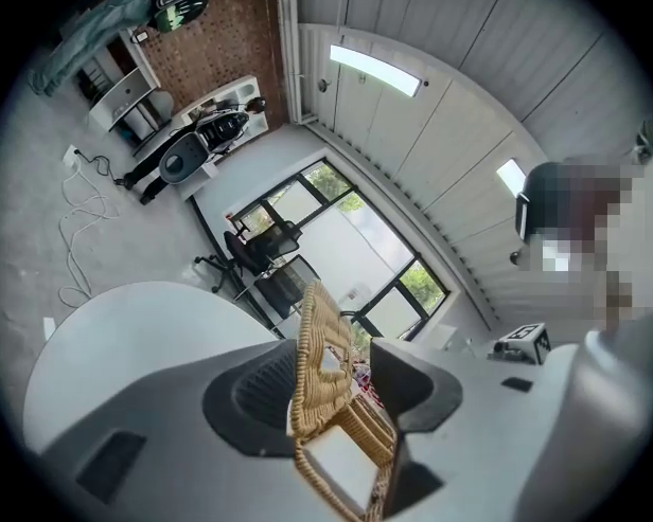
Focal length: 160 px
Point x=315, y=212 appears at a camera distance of 2.68 m.
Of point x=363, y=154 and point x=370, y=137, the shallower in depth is point x=370, y=137.
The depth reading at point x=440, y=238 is 2.31 m.
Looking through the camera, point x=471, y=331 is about 2.17 m away.
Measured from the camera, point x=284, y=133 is 2.73 m away.
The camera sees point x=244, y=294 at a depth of 2.02 m.
